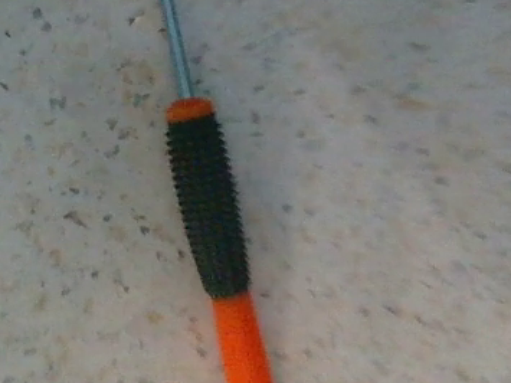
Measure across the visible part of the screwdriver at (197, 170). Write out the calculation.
Real size ≈ 1.3 cm
Edges: (173, 176), (228, 163)
Size in pixels = √((228 − 173)² + (176 − 163)²) = 57 px
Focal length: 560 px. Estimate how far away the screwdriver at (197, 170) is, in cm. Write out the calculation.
Depth = focal length × real size / size in pixels = 560 × 1.3 / 57 = 12.8 cm
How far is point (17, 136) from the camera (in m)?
0.124
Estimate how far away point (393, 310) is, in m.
0.157
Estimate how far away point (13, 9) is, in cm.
11.9
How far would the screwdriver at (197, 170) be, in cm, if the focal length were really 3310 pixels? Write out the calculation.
Depth = focal length × real size / size in pixels = 3310 × 1.3 / 57 = 75.5 cm
